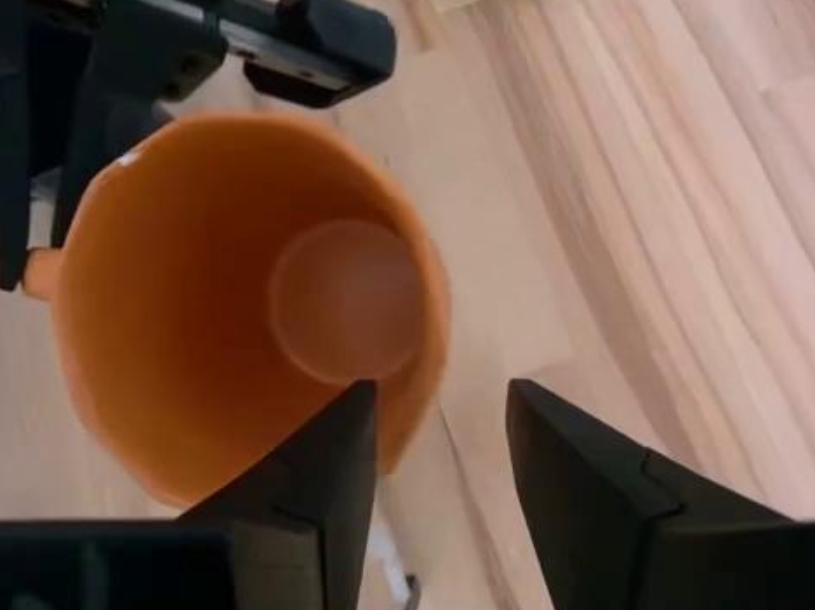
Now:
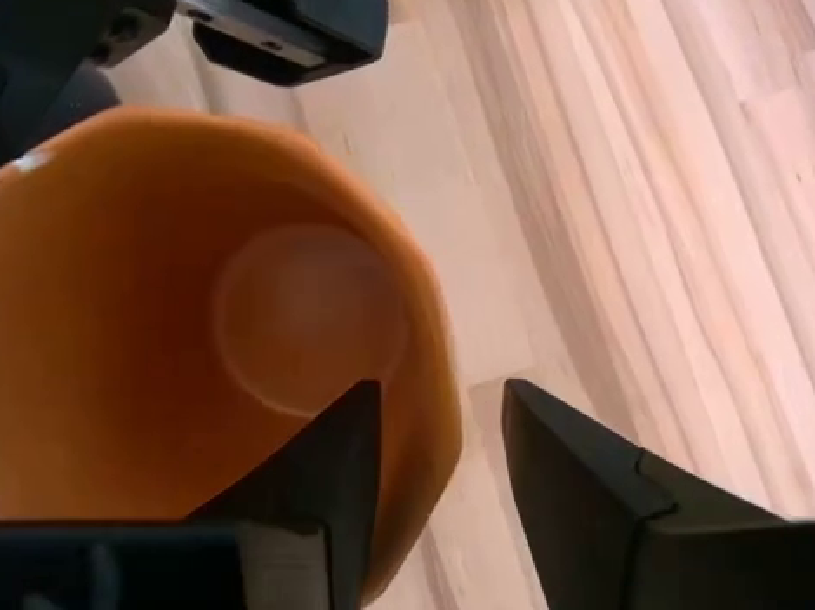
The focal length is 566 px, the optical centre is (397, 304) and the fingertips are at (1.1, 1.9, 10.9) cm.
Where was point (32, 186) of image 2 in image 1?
[131, 179]
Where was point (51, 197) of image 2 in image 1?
[145, 189]
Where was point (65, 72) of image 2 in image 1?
[147, 102]
